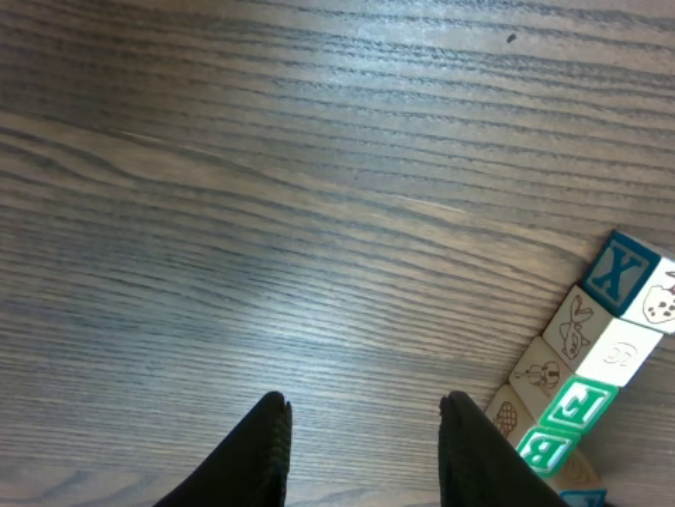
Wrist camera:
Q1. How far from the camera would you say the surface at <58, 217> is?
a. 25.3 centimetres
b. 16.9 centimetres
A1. b. 16.9 centimetres

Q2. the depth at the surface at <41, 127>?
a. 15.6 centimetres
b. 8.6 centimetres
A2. a. 15.6 centimetres

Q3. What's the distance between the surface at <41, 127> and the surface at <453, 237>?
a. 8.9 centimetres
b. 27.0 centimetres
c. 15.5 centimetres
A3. c. 15.5 centimetres

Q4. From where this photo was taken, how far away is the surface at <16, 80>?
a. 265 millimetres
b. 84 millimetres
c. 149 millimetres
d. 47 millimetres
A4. c. 149 millimetres

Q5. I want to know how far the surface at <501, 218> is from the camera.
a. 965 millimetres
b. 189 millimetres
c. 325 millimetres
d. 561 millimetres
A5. b. 189 millimetres

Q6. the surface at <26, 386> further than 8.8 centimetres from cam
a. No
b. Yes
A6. b. Yes

